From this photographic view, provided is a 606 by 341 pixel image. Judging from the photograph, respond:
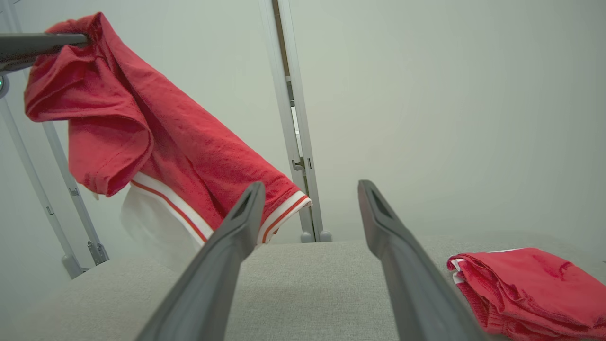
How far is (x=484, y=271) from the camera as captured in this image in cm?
28.4

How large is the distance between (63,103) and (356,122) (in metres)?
0.633

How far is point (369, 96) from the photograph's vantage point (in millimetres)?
677

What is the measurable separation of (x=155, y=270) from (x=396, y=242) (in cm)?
58.5

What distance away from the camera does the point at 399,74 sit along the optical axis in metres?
0.647

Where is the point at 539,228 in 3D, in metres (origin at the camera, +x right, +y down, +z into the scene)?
(0.702, 0.174, 0.669)

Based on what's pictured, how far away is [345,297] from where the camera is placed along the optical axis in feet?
1.127

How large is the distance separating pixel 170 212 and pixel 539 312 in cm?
38.5

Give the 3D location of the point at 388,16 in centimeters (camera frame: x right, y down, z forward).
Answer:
(22.8, -40.9, 61.6)

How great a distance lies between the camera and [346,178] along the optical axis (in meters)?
0.753

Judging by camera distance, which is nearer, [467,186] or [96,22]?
[96,22]

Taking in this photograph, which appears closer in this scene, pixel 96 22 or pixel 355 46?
pixel 96 22

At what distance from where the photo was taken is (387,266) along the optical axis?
0.076 meters

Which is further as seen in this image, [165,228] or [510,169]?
[510,169]

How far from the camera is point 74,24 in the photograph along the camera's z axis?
0.208 m

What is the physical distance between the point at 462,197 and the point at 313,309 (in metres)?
0.600

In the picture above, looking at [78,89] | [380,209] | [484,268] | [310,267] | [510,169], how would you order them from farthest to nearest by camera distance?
[510,169]
[310,267]
[484,268]
[78,89]
[380,209]

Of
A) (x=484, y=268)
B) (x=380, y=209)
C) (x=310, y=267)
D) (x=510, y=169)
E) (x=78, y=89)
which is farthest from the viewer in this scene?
(x=510, y=169)

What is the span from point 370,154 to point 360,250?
33.7 centimetres

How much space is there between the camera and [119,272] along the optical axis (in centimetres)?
52.6

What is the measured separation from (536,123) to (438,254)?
1.681 ft

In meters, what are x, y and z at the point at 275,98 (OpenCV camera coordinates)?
(-0.088, -0.221, 0.732)

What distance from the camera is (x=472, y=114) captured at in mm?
636
